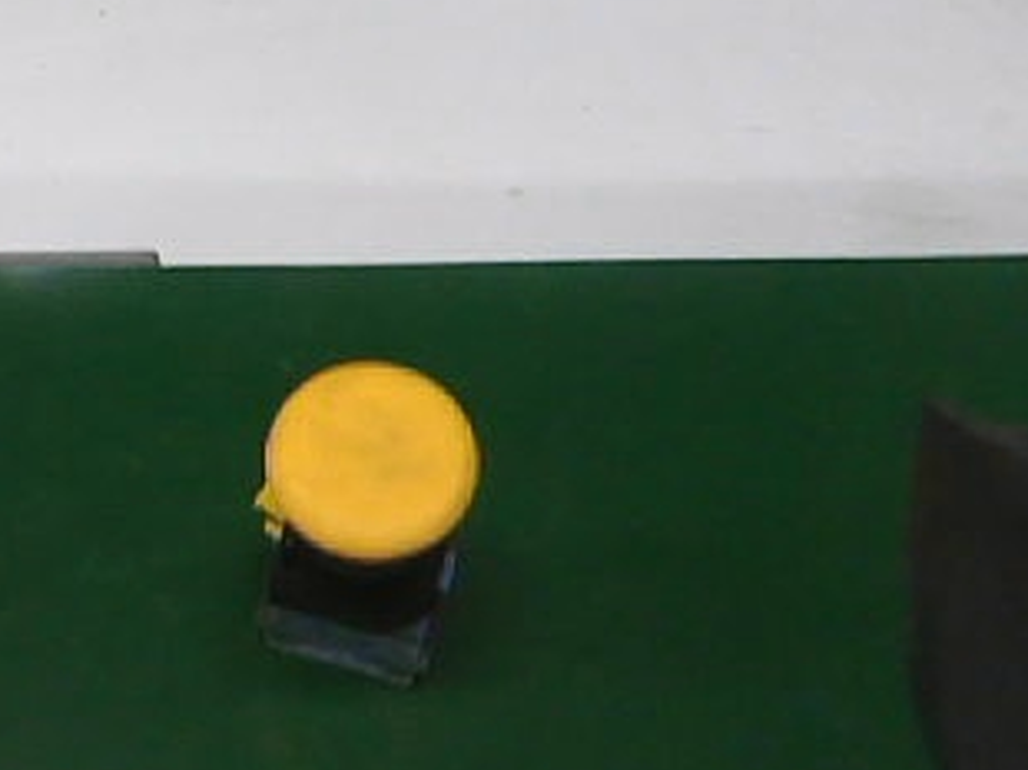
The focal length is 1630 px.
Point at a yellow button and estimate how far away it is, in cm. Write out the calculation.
Location: (373, 453)
Edges: (266, 448), (480, 475)
Size in pixels = √((480 - 266)² + (475 - 448)²) = 216 px
True size ≈ 4.0 cm
Distance = focal length · true size / size in pixels = 1630 · 4.0 / 216 = 30.2 cm
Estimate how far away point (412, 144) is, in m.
0.512
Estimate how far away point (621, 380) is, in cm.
38.8
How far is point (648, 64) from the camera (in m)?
0.537
